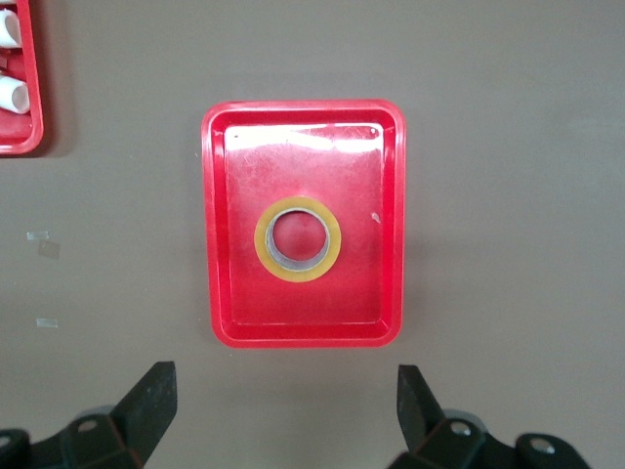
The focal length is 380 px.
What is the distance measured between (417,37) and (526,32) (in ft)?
0.472

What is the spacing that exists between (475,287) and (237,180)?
1.217 feet

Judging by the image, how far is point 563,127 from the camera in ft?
1.671

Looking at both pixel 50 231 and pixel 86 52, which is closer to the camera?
pixel 86 52

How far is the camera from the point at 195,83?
0.509 metres

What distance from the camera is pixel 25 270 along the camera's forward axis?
1.805 feet

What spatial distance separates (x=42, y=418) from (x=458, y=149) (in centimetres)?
74.3

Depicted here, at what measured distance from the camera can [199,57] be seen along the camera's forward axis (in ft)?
1.655

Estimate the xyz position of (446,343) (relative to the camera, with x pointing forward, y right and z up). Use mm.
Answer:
(556, 194, -158)

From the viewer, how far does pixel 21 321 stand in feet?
1.842

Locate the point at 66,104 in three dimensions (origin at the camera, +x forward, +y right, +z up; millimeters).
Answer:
(516, -342, 182)

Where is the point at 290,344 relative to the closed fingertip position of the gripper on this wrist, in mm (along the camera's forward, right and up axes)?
(363, -23, -91)

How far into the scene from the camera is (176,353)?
56.5 centimetres

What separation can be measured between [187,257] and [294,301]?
167 mm

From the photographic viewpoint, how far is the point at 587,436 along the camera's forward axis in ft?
1.880

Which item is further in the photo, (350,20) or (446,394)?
(446,394)

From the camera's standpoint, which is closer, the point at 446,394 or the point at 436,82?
the point at 436,82

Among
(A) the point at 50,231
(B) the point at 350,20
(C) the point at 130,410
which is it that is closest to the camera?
(C) the point at 130,410

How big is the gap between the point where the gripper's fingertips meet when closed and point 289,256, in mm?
377

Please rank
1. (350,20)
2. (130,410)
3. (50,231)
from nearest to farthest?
(130,410)
(350,20)
(50,231)

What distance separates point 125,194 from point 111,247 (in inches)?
3.15

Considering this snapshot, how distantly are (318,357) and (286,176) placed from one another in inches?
10.60

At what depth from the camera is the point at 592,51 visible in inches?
19.48

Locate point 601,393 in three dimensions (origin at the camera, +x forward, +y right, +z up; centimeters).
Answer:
(56.3, 43.0, -23.6)

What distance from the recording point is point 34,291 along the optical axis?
0.554 metres

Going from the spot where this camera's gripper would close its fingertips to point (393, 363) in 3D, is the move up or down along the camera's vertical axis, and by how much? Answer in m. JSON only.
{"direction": "down", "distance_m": 0.131}

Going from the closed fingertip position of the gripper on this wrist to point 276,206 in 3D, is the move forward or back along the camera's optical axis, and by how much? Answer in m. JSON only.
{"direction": "forward", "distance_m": 0.318}
